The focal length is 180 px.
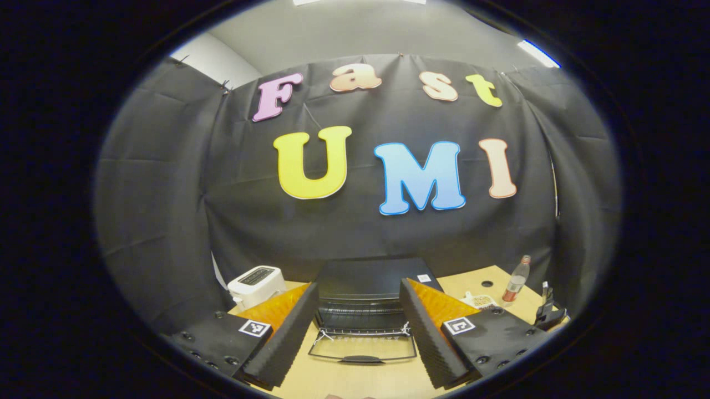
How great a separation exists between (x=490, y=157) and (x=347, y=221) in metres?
0.741

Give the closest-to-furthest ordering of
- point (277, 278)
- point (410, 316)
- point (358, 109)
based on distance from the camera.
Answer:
point (410, 316) → point (277, 278) → point (358, 109)

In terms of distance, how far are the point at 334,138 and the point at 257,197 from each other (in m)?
0.464

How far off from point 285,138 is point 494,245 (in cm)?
114.7

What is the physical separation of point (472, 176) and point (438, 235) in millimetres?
329

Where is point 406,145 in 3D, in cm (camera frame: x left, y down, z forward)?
(-20.9, -27.6, 67.5)

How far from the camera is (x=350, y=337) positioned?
0.375 meters

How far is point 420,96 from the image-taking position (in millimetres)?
641

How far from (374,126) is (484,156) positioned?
53.2 centimetres

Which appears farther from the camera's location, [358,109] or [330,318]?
[358,109]

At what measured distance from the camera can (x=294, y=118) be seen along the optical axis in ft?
2.325

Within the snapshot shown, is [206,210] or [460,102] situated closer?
[460,102]

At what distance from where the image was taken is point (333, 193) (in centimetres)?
70.5

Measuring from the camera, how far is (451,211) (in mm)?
661

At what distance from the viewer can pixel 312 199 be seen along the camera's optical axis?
2.350ft

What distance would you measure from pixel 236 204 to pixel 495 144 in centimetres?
133.5

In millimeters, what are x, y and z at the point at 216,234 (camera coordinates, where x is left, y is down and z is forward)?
(819, 202, 789)

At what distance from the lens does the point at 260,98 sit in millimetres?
719

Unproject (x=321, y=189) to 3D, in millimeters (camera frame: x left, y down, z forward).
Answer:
(139, -69, 705)

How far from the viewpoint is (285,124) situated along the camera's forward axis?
2.343 ft

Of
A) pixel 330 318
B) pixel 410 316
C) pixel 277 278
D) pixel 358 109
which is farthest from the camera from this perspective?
pixel 358 109

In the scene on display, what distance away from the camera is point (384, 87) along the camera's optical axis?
0.653m

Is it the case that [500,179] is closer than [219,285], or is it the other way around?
[500,179]
